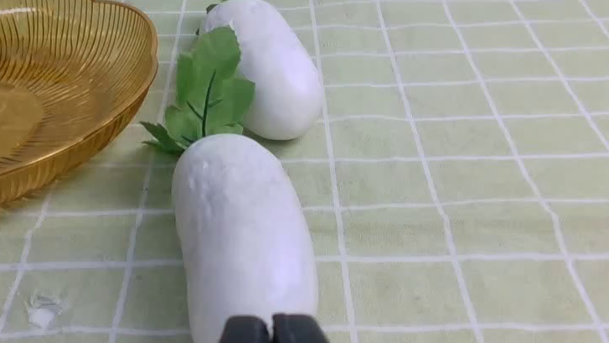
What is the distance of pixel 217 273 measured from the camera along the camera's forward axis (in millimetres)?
273

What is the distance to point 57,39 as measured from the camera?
1.609 ft

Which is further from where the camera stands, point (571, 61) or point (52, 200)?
point (571, 61)

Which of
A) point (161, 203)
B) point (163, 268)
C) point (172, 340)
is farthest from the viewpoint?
point (161, 203)

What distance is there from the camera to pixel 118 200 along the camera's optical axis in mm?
377

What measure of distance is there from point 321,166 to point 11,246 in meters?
0.160

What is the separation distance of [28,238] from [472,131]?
24.1 cm

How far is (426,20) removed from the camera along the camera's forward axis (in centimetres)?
53.9

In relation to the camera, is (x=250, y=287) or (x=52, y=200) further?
(x=52, y=200)

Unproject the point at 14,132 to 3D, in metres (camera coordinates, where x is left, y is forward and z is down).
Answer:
(0.165, 0.424, -0.023)

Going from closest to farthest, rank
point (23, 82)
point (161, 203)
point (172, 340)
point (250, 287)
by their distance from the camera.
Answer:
point (250, 287), point (172, 340), point (161, 203), point (23, 82)

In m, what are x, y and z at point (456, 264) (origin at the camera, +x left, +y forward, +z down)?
(-0.067, 0.340, 0.041)

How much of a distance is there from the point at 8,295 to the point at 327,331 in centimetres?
13.9

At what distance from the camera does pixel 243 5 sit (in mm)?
445

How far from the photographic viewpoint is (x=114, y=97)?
42.7 centimetres

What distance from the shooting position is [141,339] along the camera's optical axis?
0.303 metres

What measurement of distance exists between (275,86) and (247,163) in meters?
0.093

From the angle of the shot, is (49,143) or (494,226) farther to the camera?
(49,143)

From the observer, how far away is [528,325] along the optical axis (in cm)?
31.2

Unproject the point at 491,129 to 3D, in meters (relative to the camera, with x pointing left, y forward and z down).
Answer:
(-0.102, 0.426, -0.023)

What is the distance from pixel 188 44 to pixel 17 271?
22.8cm

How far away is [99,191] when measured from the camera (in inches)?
15.05

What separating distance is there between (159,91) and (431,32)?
0.191 metres
